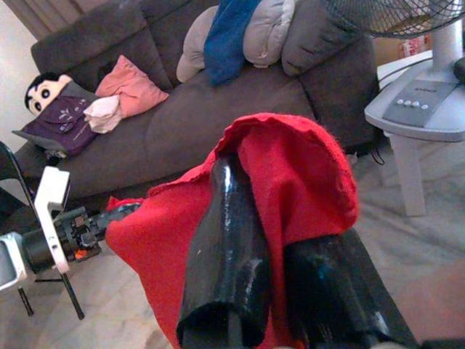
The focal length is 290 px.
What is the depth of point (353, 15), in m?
0.580
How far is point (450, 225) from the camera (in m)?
0.827
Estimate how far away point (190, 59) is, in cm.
136.4
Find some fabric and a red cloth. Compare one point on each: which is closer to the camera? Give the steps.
Fabric: pixel (223, 51), depth ≈ 103.5 cm
Red cloth: pixel (298, 169), depth ≈ 6.3 cm
Depths: 6.3 < 103.5
Answer: red cloth
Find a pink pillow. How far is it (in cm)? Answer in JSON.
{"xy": [126, 81], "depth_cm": 142.4}
